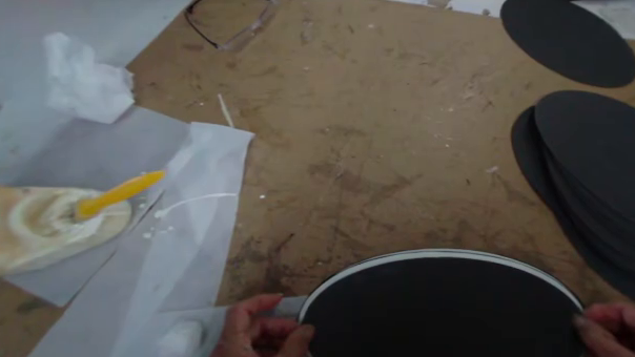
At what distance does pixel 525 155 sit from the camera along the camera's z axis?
33.8 centimetres

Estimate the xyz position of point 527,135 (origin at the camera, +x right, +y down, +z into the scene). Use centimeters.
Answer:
(24.3, -6.6, 33.7)

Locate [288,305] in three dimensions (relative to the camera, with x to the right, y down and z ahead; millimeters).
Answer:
(-23, 159, 350)

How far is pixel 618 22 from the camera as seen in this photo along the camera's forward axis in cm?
37.2

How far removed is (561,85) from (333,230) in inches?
14.82

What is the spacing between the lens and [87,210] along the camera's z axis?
0.344 meters

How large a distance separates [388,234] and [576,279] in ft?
0.626

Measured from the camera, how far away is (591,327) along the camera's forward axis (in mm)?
252

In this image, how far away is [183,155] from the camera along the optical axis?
0.406 metres

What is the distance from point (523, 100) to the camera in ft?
1.200

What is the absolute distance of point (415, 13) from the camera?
0.439m

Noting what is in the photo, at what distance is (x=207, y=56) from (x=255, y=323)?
428 mm

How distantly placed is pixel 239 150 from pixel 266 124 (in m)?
0.059

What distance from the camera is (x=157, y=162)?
0.414 m

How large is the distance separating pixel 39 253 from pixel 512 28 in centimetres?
65.5

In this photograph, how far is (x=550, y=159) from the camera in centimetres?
31.3

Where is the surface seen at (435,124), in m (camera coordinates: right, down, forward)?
(0.145, -0.088, 0.376)
